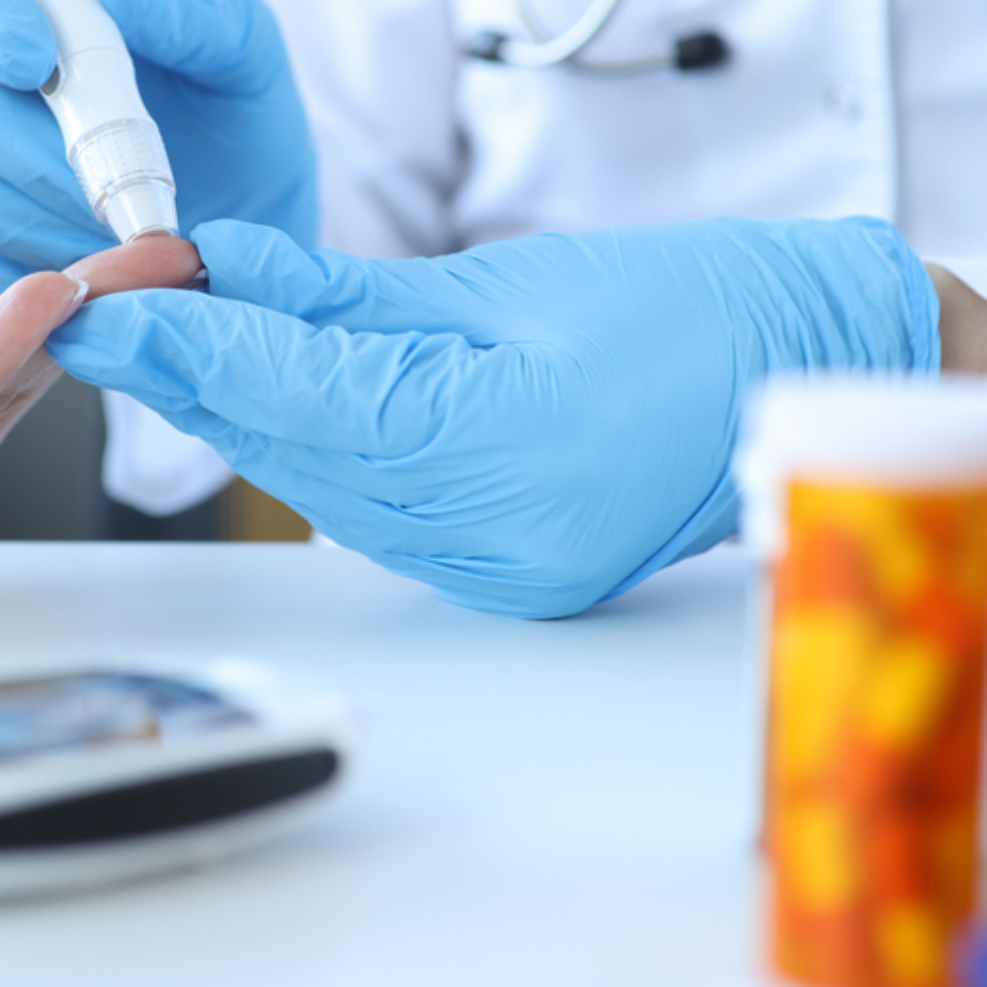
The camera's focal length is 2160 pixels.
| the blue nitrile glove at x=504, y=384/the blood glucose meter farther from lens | The blue nitrile glove |
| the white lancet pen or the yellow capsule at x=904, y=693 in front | The yellow capsule |
